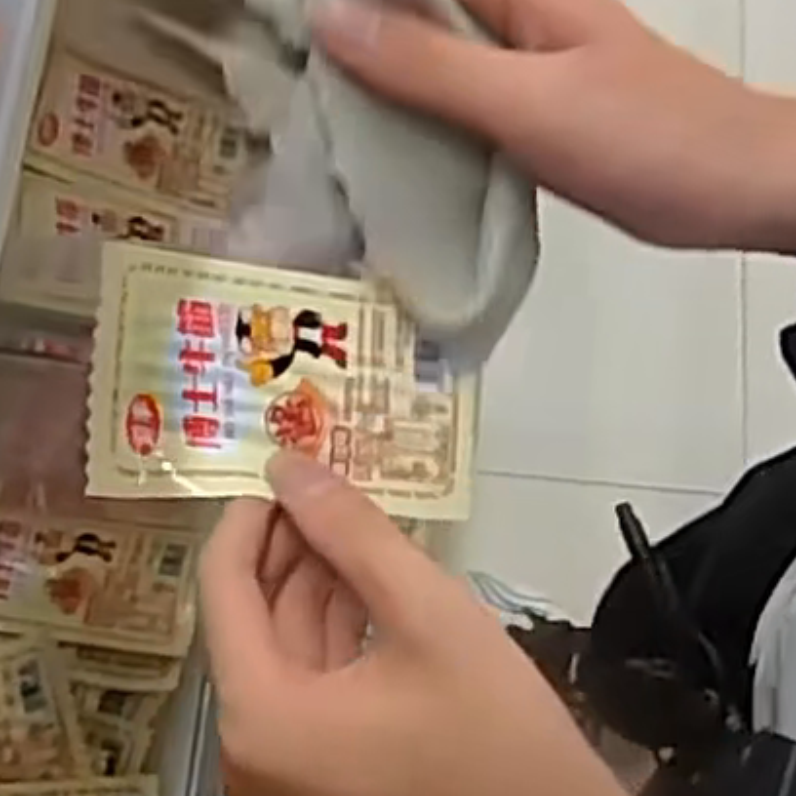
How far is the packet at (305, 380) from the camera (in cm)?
36.7
